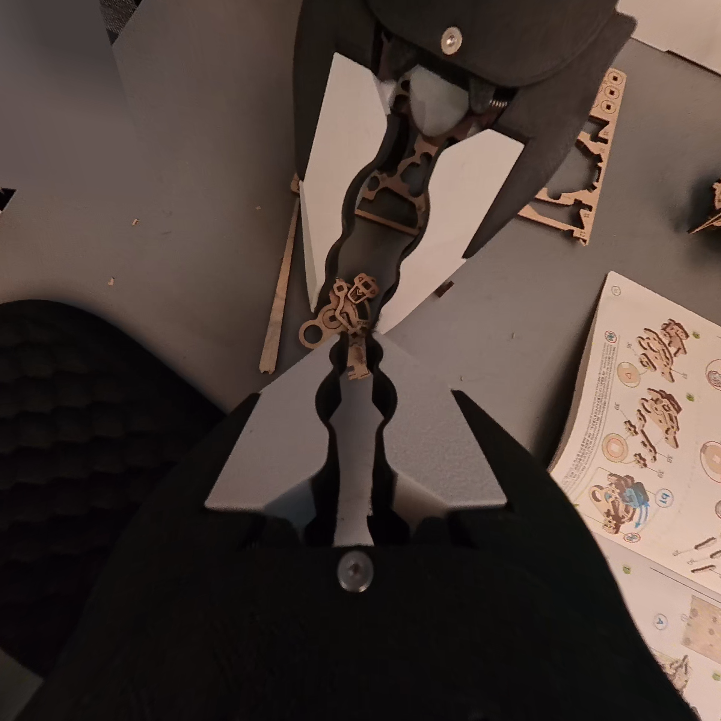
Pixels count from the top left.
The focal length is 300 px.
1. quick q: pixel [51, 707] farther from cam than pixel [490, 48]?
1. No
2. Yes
1
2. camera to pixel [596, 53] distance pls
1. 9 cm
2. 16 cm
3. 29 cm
1
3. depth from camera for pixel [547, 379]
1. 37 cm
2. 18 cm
2
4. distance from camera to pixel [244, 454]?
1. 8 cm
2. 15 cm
1
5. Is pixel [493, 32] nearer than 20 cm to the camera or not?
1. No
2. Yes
2
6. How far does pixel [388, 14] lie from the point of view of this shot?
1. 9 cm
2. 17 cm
1
